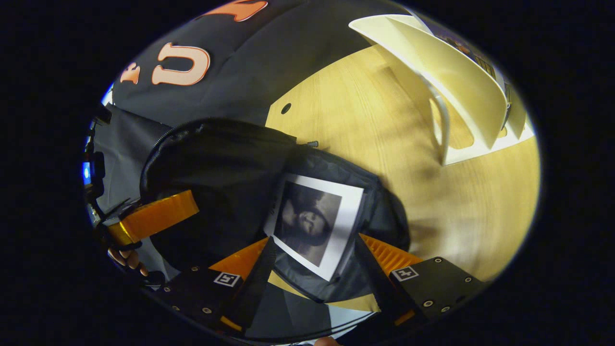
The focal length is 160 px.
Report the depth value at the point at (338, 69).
36.9 centimetres.
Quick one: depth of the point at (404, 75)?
20.8 centimetres.
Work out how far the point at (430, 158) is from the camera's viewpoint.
16.7 centimetres.
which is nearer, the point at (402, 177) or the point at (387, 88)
The point at (402, 177).
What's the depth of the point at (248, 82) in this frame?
48.7 centimetres.
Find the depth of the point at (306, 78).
49.4 centimetres.
